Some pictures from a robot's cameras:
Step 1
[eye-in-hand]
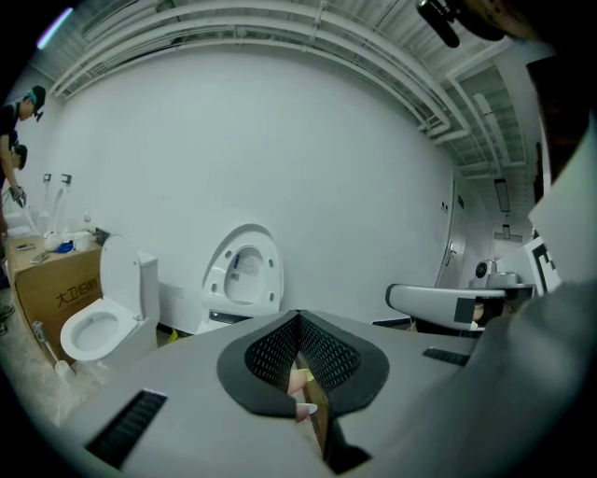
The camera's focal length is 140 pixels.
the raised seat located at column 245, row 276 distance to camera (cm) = 75.2
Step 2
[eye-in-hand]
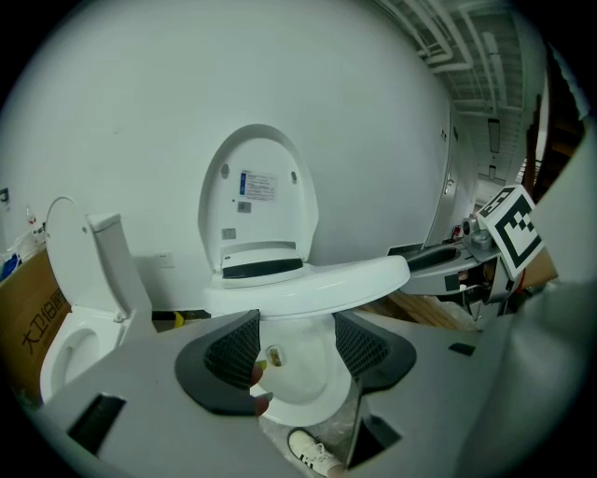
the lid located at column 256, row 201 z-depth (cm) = 50.6
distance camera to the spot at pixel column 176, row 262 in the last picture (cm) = 56.3
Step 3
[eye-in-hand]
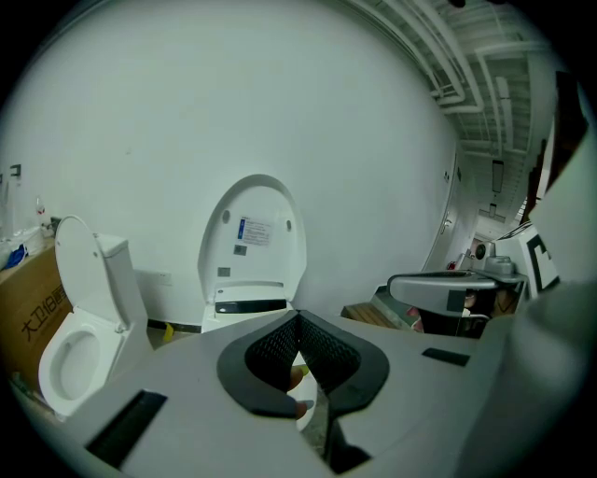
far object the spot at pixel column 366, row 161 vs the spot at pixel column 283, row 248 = spot at pixel column 366, row 161
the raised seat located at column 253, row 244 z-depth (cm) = 57.1
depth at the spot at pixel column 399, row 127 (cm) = 73.0
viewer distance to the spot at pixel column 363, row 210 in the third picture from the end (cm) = 98.8
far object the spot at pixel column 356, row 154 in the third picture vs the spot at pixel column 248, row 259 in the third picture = spot at pixel column 356, row 154 in the third picture
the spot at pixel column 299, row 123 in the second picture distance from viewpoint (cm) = 53.3
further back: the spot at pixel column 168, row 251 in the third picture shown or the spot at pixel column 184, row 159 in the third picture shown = spot at pixel column 168, row 251 in the third picture shown
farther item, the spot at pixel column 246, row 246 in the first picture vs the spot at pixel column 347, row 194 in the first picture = spot at pixel column 347, row 194 in the first picture
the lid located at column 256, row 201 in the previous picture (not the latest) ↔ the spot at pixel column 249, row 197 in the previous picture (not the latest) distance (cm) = 3.3
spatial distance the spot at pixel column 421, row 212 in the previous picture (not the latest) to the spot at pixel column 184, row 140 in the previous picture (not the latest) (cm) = 191.3
